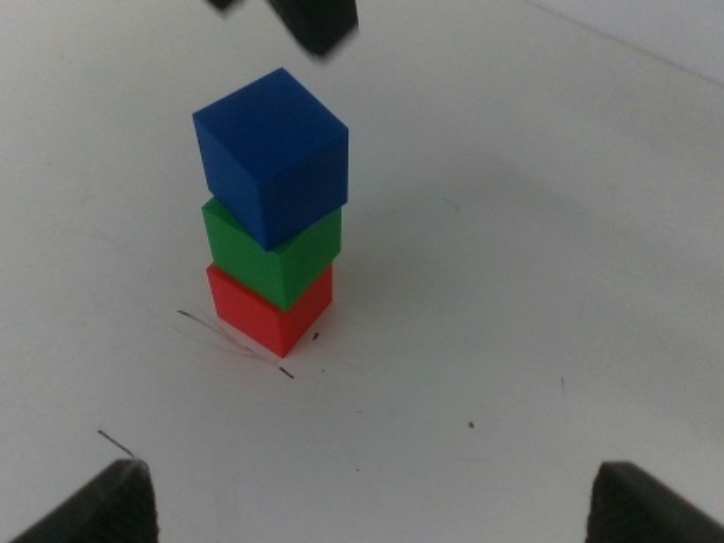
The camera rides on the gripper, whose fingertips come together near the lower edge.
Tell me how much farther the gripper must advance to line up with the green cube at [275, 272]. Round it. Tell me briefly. About 10 inches along the axis.
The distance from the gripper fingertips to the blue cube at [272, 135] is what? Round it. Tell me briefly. 10 inches away.
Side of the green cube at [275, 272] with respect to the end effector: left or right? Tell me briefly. Left, as far as I can tell.
